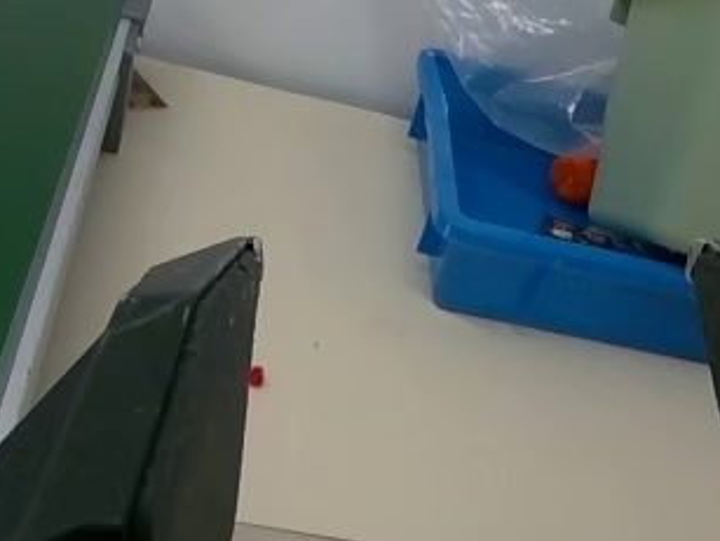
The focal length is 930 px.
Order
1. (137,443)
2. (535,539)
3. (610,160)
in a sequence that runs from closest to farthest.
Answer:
(137,443)
(535,539)
(610,160)

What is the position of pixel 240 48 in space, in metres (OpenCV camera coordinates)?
(-0.085, -0.158, 0.655)

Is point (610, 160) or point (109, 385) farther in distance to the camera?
point (610, 160)

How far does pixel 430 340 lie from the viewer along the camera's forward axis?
47.6cm

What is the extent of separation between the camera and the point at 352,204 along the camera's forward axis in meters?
0.562

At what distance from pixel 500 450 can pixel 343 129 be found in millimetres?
293

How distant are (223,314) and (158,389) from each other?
0.017 m

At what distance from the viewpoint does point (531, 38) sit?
1.982 ft

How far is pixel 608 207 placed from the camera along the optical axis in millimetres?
509

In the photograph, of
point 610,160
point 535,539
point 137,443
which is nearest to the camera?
point 137,443

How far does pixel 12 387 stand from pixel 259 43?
0.419 metres

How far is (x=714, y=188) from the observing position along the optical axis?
1.523 feet

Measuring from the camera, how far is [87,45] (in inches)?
19.52

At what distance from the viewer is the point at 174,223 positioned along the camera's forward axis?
503 mm

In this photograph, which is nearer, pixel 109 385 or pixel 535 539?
pixel 109 385

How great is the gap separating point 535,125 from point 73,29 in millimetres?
284

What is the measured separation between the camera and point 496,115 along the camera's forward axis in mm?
594

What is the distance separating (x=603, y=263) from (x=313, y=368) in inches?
6.23

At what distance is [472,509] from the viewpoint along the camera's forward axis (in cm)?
38.4

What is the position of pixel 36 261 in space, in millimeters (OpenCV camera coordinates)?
(-115, -4, 336)

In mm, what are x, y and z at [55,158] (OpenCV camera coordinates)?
(-129, -48, 395)
